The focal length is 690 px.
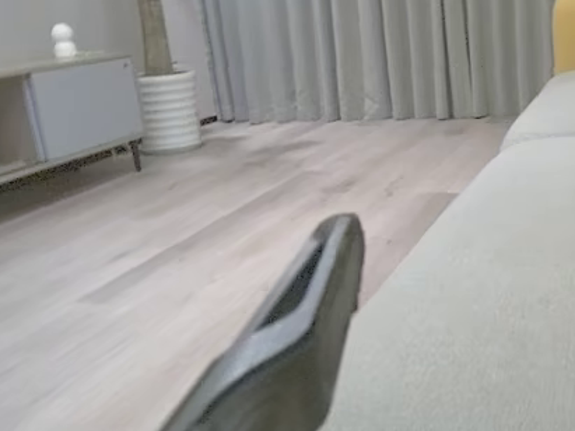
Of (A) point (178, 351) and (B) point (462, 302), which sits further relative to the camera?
(A) point (178, 351)

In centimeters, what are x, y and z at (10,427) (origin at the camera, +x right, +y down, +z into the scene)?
(-45.0, 35.7, 135.8)

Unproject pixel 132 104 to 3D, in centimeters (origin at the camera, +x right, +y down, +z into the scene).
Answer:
(-60.0, -45.4, 305.9)

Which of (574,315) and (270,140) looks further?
(270,140)

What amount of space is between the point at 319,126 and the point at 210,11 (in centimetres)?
91.6

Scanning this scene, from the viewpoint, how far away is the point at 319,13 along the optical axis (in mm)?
3706

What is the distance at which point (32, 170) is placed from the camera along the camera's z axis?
272.0 centimetres

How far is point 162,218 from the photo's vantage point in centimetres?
244.3

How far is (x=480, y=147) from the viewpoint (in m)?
2.796

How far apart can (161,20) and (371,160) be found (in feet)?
4.025

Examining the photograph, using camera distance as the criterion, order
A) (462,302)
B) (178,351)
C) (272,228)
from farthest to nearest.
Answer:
(272,228) → (178,351) → (462,302)

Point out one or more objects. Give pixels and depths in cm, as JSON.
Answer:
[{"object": "cushion", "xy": [550, 347], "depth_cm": 56.6}]

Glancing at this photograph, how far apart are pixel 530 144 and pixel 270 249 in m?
0.905

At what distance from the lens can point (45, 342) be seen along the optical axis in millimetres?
1662

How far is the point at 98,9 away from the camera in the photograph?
3.379m

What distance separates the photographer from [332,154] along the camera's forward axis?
304.6 centimetres

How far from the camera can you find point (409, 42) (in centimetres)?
352.9

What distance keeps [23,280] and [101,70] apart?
1104mm
